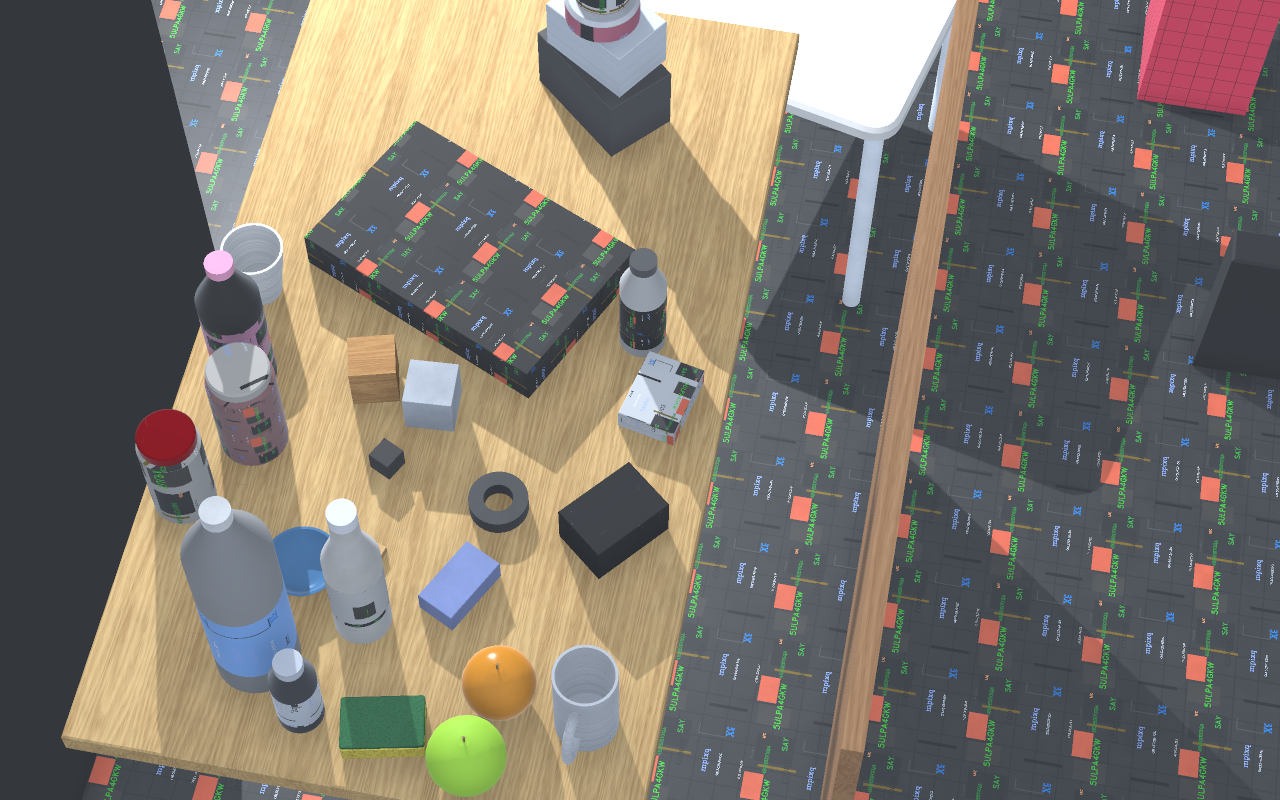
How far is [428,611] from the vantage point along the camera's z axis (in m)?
2.520

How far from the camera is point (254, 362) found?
8.240 ft

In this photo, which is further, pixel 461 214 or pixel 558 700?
pixel 461 214

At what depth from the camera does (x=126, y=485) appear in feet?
11.067

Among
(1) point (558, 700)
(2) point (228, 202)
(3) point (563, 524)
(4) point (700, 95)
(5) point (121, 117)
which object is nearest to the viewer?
(1) point (558, 700)

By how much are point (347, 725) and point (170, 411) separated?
0.372m

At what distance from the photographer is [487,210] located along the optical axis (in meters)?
2.729

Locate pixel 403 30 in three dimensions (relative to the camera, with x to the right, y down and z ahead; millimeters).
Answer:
(-286, -446, 2928)

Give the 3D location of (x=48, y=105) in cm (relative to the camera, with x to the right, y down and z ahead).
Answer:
(-68.9, -34.3, 282.5)

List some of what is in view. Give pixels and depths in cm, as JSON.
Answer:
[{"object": "box", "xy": [470, 257], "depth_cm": 269.6}, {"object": "bottle", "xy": [642, 304], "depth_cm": 259.8}]

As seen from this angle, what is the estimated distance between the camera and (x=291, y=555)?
8.381 feet

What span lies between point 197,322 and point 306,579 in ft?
3.724

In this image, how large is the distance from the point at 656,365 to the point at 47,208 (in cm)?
78.0

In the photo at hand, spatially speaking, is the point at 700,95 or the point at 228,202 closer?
the point at 700,95

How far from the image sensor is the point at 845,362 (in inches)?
149.12

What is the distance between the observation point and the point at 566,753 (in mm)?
2367

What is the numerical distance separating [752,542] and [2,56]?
1.425 metres

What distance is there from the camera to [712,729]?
3467mm
